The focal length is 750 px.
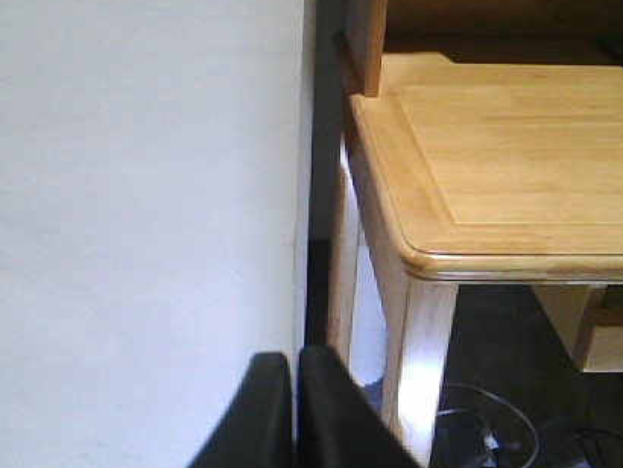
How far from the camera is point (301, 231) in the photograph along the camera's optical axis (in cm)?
84.3

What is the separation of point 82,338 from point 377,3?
20.53 inches

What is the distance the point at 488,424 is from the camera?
1.411 metres

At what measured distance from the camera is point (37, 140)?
767 millimetres

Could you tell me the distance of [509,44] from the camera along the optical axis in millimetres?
941

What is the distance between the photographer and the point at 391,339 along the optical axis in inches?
24.17

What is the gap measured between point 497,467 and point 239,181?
32.29 inches

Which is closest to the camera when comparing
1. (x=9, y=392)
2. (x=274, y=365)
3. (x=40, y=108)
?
(x=274, y=365)

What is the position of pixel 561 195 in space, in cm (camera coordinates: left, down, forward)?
(-19.9, -3.1, 60.5)

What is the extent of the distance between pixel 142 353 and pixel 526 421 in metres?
0.827

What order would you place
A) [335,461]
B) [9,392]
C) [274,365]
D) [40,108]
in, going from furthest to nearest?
[9,392] → [40,108] → [274,365] → [335,461]

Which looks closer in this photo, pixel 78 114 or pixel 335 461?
pixel 335 461

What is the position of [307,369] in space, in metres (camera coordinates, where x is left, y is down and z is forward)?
(0.000, 0.020, 0.110)

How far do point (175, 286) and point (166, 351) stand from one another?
0.100 meters

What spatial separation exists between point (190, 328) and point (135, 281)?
0.094 metres

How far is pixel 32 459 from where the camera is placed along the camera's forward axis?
3.315ft

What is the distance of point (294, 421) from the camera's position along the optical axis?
100 mm

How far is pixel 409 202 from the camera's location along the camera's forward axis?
58.5 cm

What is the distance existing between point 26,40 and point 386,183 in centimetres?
37.7

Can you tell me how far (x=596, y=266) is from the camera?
531 millimetres

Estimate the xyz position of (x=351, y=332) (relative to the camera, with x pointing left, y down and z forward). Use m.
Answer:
(-0.064, 0.152, 1.168)

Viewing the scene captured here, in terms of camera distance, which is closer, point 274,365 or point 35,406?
point 274,365
